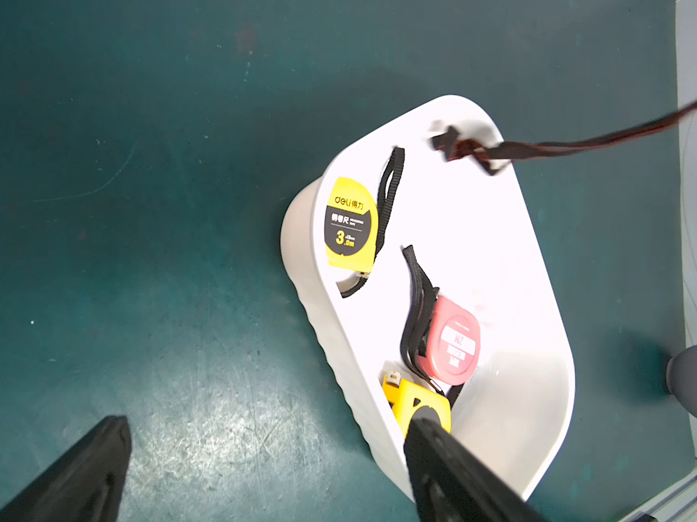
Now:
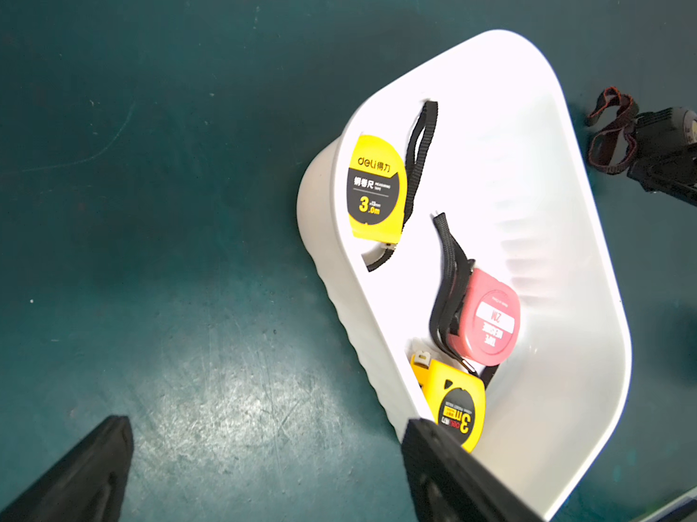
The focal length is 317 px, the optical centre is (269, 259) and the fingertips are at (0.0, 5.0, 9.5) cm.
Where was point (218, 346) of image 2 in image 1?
[206, 366]
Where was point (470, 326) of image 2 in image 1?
[436, 348]
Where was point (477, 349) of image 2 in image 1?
[443, 370]
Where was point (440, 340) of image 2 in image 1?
[409, 361]
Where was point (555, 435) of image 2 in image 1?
[512, 450]
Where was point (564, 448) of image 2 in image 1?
[519, 461]
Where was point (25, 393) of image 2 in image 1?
[19, 410]
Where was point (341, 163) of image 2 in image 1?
[320, 201]
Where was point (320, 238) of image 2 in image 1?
[300, 267]
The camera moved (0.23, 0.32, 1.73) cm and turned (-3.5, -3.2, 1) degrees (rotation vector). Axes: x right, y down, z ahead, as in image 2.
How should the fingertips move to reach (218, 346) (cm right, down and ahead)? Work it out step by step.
Same point in image 1: (206, 366)
Lens distortion: small
With the camera's turn undone = (206, 366) rotated by (3.5, 3.2, -1) degrees = (227, 345)
Shift in x = 227 - 218 = 9 px, too small to triangulate
Estimated depth: about 17.7 cm
Right of the camera: about -2.8 cm
Down from the camera: about 4.5 cm
From the fingertips = (right, down, depth) - fingertips = (-2.8, 4.5, 17.7) - (0.0, 5.0, 9.5) = (-2.8, -0.5, 8.2) cm
Would closing now pinch that exact spot? no
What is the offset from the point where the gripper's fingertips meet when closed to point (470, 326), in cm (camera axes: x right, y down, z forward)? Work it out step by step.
Same point in image 1: (436, 348)
Lens distortion: small
With the camera's turn undone = (436, 348) rotated by (3.5, 3.2, -1) degrees = (458, 327)
Shift in x = 458 - 470 = -12 px
Pixels from centre = 458 - 269 = 189 px
Depth = (focal length * move right - pixels from centre * move ahead) / shift = (317 * 0.23 - 189 * 1.73) / (-12) = (72.91 - 326.97) / (-12) = -254.06 / (-12) = 21.2 cm
Right of the camera: about 13.5 cm
Down from the camera: about 4.2 cm
From the fingertips = (right, down, depth) - fingertips = (13.5, 4.2, 21.2) - (0.0, 5.0, 9.5) = (13.5, -0.8, 11.7) cm
Would closing now pinch that exact spot? no
